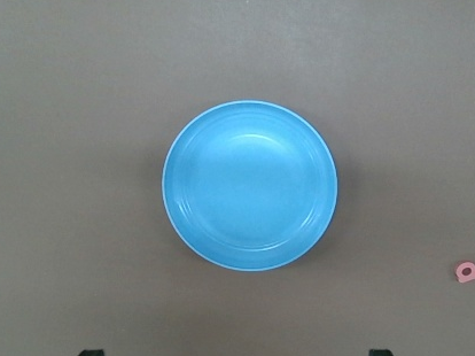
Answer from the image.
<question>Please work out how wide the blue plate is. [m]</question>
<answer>0.196 m</answer>
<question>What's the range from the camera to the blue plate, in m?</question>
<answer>0.517 m</answer>
